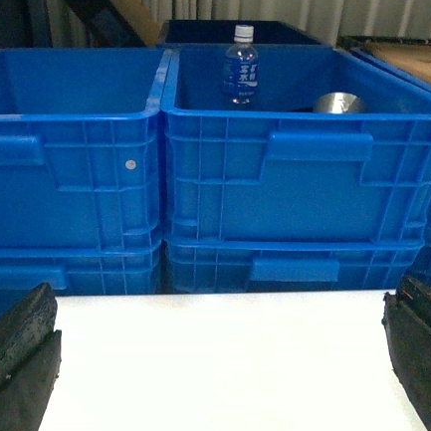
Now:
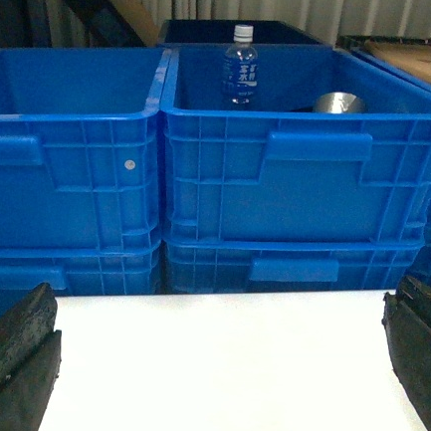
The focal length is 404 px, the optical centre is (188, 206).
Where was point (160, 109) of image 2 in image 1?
[161, 110]
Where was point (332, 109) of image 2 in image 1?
[333, 110]
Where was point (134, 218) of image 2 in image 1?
[135, 218]
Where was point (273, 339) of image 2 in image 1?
[273, 339]
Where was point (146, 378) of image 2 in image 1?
[147, 378]
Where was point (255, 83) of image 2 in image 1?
[255, 83]
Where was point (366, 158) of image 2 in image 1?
[367, 158]
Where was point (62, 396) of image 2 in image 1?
[63, 395]
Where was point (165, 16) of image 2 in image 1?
[166, 16]
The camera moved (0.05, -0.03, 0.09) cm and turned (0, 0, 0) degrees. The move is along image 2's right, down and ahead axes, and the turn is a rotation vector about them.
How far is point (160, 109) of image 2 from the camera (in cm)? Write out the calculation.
Same point in image 1: (161, 110)
Lens distortion: small
With the camera's turn undone = (161, 110) rotated by (0, 0, 0) degrees = (161, 110)
Disparity in x = 161 - 160 = 1 px, too small to triangulate
Depth by eye ≈ 39.8 cm
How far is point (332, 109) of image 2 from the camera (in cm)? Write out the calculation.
Same point in image 1: (333, 110)
Lens distortion: small
With the camera's turn undone = (333, 110) rotated by (0, 0, 0) degrees = (333, 110)
Disparity in x = 333 - 332 = 1 px, too small to triangulate
Depth by eye ≈ 59.4 cm
